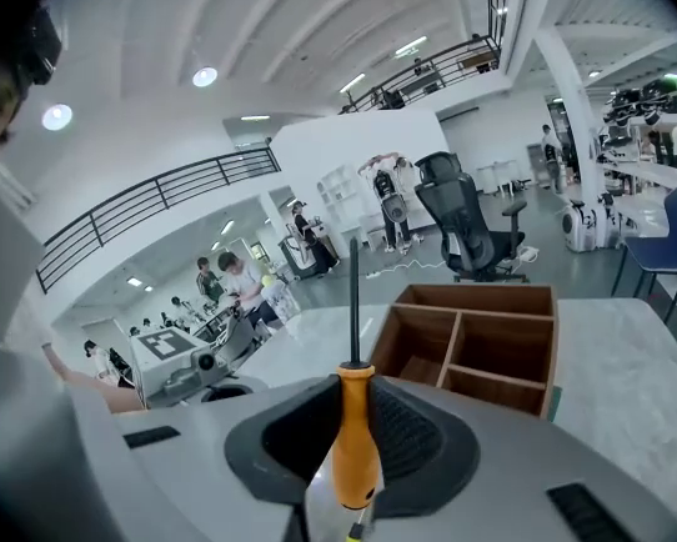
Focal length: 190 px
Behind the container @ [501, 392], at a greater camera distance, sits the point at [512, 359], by 3.0 cm.
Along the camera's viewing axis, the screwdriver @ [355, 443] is 8.9 cm out.
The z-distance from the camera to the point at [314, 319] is 74.3 cm.
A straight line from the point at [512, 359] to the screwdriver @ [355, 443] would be 19.1 cm long.
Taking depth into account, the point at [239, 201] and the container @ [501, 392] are 473.8 cm apart.
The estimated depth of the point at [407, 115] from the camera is 264.1 cm.
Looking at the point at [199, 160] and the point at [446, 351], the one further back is the point at [199, 160].
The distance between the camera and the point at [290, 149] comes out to 393.3 cm.
